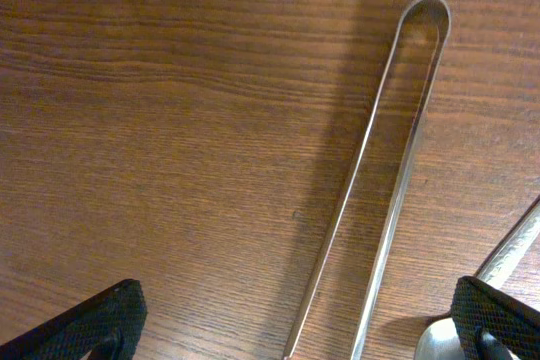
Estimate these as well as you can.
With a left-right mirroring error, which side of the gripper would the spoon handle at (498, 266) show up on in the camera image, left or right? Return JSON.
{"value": "left"}
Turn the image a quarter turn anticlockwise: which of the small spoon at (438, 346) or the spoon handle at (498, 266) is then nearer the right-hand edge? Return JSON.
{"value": "the small spoon"}
